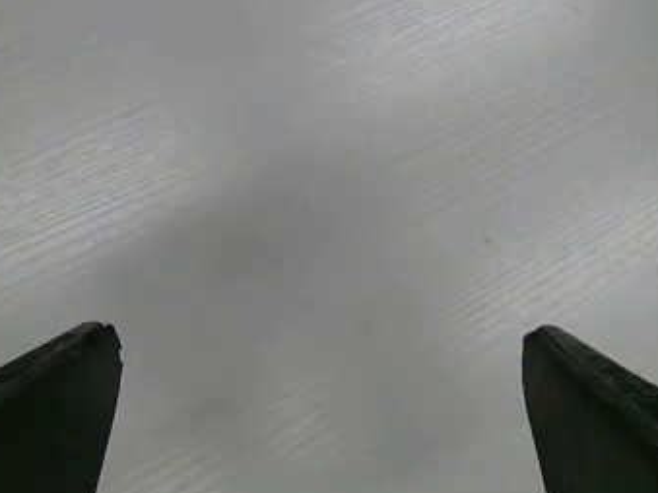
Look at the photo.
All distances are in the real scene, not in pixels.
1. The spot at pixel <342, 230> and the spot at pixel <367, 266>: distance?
0.018 m
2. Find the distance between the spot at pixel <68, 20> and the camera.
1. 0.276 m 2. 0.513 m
1
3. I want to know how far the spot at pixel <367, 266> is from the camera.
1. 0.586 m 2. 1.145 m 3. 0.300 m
3
